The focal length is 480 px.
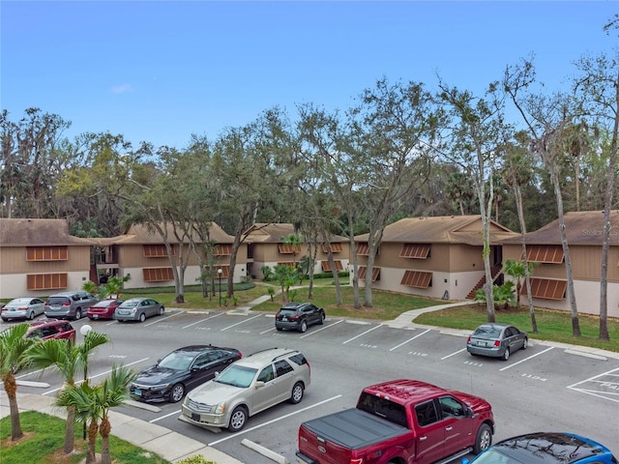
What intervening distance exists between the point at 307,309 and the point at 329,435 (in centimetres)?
1829

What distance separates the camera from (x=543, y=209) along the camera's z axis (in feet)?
192

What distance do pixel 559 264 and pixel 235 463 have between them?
29309 mm

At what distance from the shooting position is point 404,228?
154ft

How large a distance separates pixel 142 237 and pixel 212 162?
18990 millimetres

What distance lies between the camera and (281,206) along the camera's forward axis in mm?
33281

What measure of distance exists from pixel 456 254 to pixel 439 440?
100 feet

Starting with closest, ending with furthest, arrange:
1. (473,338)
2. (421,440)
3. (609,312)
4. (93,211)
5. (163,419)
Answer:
(421,440)
(163,419)
(473,338)
(609,312)
(93,211)

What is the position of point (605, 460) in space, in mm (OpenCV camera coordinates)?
(4779, 3687, 7684)

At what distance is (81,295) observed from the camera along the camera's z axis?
1266 inches

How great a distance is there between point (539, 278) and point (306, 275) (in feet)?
91.9

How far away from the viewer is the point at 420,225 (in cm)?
4584

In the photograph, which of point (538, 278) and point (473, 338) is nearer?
point (473, 338)

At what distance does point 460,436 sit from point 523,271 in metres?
24.7

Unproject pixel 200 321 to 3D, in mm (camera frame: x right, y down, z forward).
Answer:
(-6930, 5698, 30359)

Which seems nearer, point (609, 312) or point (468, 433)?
point (468, 433)

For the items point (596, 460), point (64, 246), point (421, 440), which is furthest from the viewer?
point (64, 246)

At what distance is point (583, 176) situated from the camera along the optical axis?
56.0 meters

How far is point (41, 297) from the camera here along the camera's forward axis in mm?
39406

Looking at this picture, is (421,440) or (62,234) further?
(62,234)

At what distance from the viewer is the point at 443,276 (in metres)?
38.9

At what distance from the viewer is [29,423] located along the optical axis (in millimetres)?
12711

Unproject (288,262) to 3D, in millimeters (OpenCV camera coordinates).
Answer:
(-2556, 3745, 58594)
